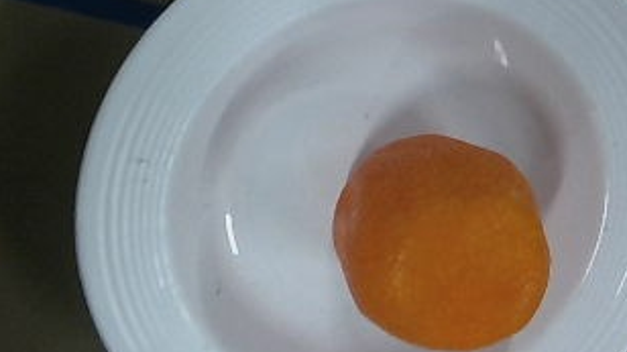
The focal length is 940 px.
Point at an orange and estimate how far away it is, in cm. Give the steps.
Location: (438, 226)
Opposite edges: (408, 139), (474, 349)
Size in the image = √((474 - 408)² + (349 - 139)²) = 220 px
Actual size ≈ 7.3 cm
Distance from the camera = focal length × actual size / size in the image = 940 × 7.3 / 220 = 31.2 cm
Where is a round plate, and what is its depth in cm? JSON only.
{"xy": [369, 27], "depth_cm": 32.4}
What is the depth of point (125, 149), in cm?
31.0
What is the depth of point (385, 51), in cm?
33.4
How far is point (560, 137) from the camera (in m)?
0.35
